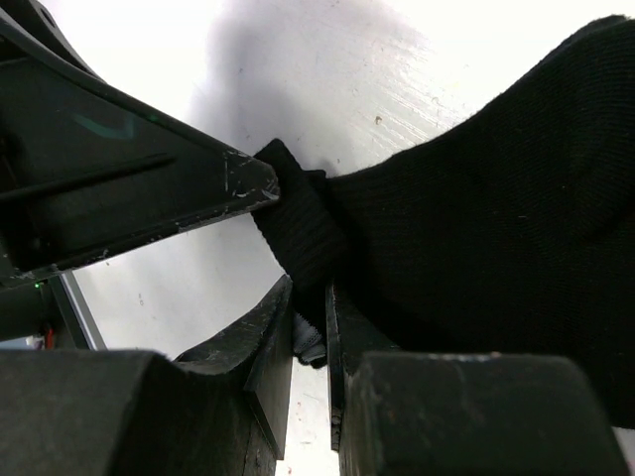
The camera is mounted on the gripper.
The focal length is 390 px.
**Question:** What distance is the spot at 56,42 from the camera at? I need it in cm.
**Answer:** 14.8cm

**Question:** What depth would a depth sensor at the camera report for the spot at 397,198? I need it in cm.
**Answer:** 12.8cm

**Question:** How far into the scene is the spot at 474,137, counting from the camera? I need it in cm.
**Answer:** 11.1cm

